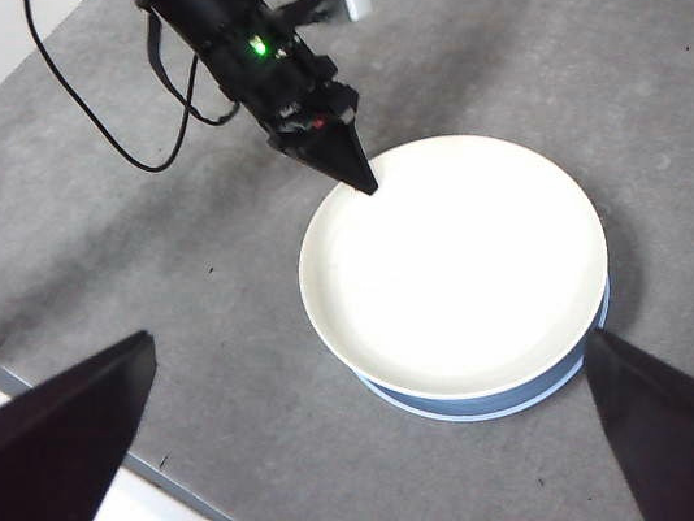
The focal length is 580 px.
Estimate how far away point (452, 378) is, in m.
0.376
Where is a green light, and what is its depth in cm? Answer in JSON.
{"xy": [256, 43], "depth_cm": 36.2}
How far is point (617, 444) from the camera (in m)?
0.108
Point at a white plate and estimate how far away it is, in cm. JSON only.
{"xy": [452, 283], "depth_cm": 41.4}
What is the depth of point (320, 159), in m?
0.415
